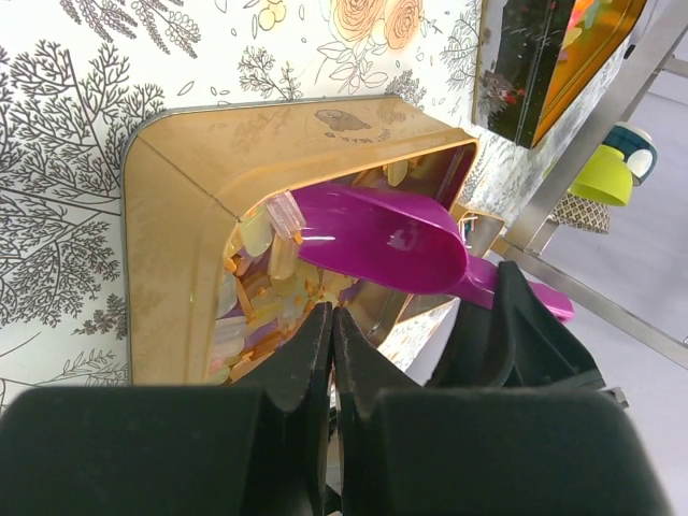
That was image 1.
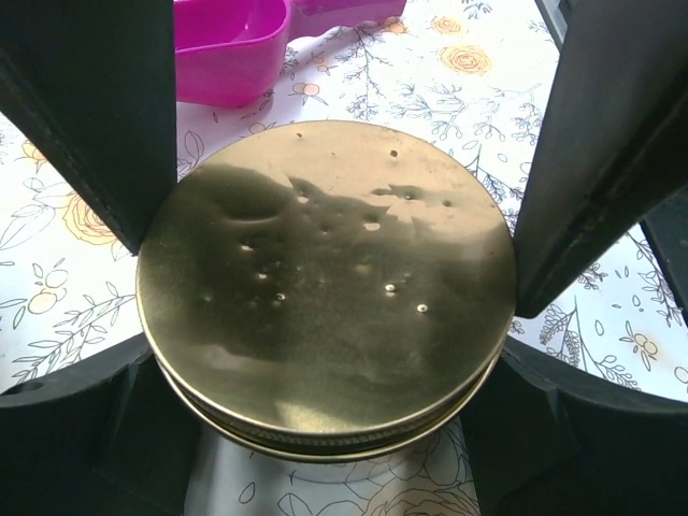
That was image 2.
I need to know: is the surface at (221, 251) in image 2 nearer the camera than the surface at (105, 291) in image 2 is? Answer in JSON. {"estimate": true}
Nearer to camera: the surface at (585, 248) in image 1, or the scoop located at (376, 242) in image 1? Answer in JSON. {"estimate": "scoop located at (376, 242) in image 1"}
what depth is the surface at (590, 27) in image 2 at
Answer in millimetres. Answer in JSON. {"estimate_mm": 68}
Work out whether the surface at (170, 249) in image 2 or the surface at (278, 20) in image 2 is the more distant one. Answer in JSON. {"estimate": "surface at (278, 20) in image 2"}
